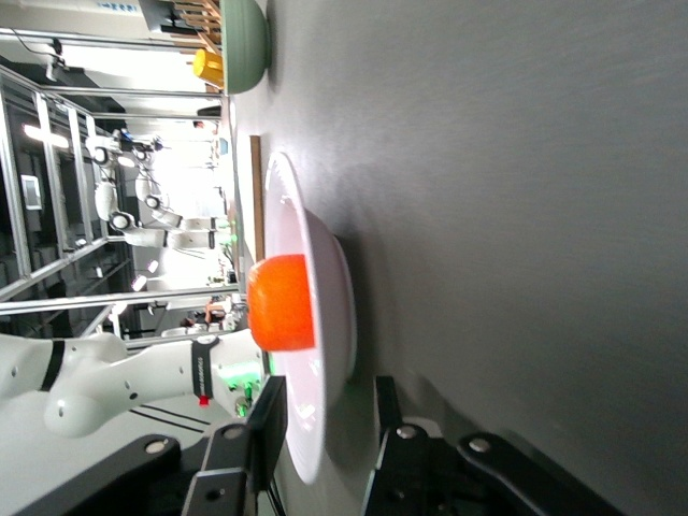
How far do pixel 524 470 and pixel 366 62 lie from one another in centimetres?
18.9

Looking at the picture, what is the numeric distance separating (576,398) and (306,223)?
5.64 inches

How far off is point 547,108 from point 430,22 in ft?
0.233

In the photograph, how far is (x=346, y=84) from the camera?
9.51 inches

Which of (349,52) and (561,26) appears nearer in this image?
(561,26)

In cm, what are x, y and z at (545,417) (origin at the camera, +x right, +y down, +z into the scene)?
(5.0, 4.0, 10.4)

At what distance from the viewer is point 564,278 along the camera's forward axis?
97mm

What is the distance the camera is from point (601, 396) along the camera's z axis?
0.088m

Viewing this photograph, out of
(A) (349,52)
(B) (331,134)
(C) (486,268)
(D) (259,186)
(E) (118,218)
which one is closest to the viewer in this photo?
(C) (486,268)

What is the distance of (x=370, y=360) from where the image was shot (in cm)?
22.9

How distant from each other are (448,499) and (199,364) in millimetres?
801

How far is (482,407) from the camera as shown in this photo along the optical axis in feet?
0.430

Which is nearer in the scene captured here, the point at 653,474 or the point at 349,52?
the point at 653,474

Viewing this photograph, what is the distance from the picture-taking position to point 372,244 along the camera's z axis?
21.5cm

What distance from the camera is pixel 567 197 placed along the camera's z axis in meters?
0.094

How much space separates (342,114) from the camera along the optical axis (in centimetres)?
25.2

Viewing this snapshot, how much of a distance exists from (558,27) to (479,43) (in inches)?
1.21

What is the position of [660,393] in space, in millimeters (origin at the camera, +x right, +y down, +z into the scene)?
(58, 25, 76)

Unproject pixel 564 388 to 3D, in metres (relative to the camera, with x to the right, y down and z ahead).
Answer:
(0.052, 0.031, 0.098)

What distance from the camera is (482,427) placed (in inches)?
5.18

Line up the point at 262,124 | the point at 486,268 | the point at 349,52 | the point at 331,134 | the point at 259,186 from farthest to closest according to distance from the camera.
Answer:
the point at 259,186 > the point at 262,124 > the point at 331,134 > the point at 349,52 > the point at 486,268

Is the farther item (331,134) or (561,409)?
(331,134)

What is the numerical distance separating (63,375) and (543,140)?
2.899 feet
